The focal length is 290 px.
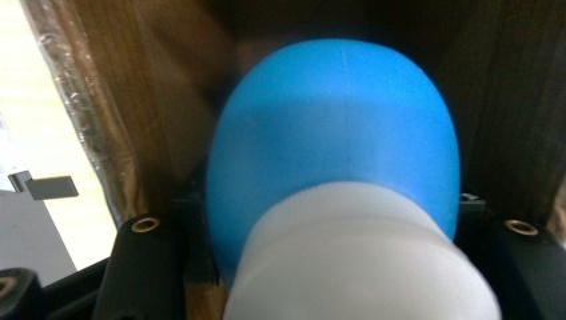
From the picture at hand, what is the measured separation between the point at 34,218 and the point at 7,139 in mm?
92

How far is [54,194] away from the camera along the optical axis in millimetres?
276

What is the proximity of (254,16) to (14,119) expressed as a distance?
0.227 m

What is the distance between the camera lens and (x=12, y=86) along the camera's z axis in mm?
236

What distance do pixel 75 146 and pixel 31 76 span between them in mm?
62

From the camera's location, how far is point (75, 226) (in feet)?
0.960

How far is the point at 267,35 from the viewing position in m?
0.203

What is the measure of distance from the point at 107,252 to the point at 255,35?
0.270 metres

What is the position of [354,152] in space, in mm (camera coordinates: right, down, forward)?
(17, -2, 69)

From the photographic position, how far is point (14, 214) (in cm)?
30.0

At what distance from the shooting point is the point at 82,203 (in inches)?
11.04

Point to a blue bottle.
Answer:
(334, 146)

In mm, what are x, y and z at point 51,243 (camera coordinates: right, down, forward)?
(-253, 91, 314)

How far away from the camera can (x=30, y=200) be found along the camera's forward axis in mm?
291

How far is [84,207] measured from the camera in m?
0.282
